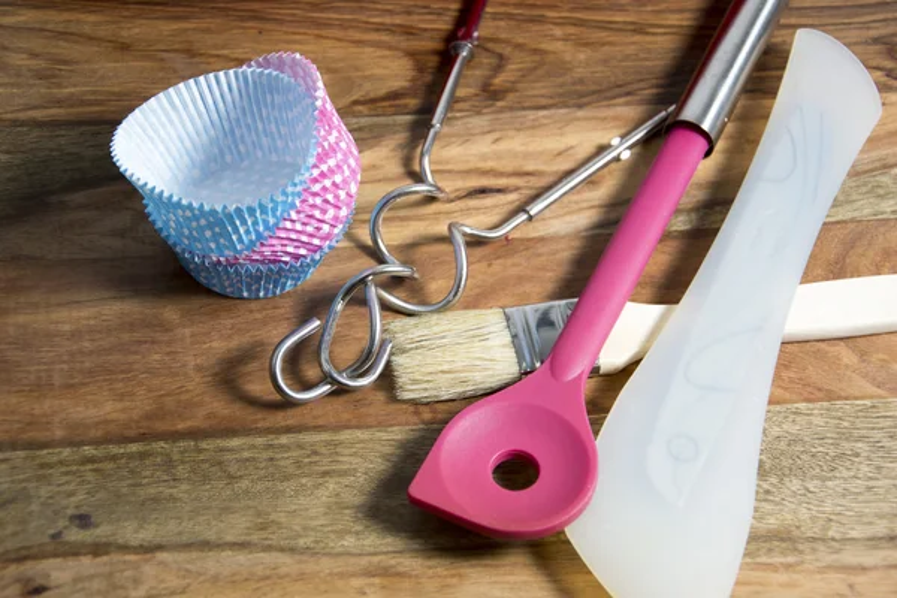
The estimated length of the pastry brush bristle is 1.6in.
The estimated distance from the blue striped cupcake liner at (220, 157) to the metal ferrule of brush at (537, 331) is 5.4in.
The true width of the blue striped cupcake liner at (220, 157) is 2.7in.
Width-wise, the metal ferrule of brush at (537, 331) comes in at 1.0in.
